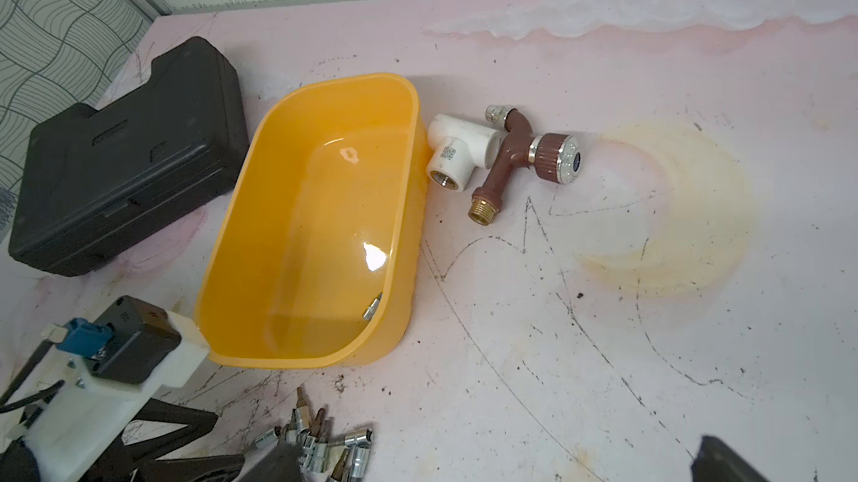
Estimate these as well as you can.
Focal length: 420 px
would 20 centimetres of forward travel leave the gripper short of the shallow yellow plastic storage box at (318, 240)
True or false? True
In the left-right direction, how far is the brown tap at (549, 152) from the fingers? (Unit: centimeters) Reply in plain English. Estimate: 4.4 centimetres to the right.
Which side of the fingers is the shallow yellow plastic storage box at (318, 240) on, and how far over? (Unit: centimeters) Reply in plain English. It's 16.8 centimetres to the left.
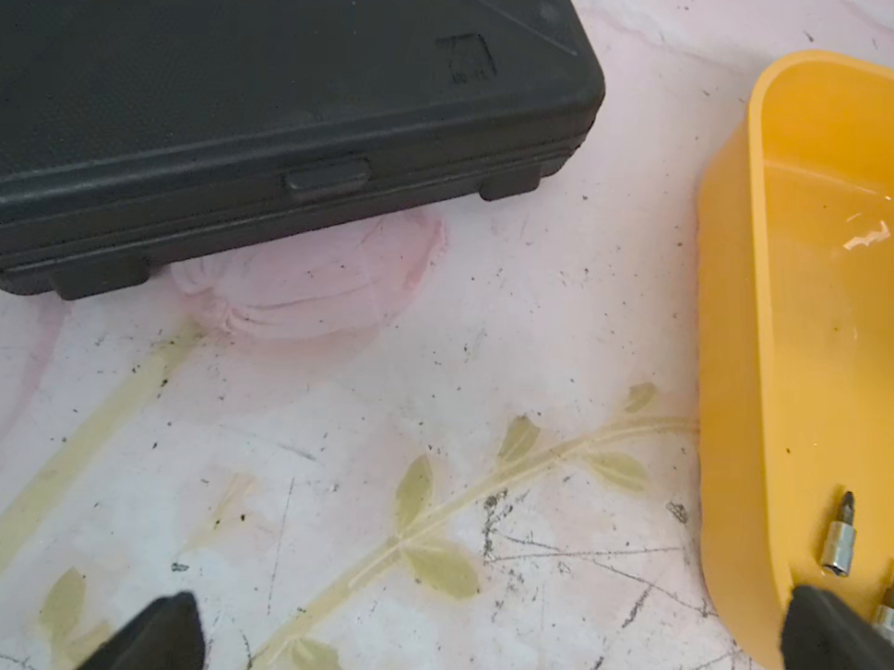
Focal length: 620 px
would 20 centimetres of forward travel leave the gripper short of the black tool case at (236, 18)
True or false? False
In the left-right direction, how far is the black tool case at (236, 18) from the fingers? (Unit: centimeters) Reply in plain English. Estimate: 8.6 centimetres to the left.
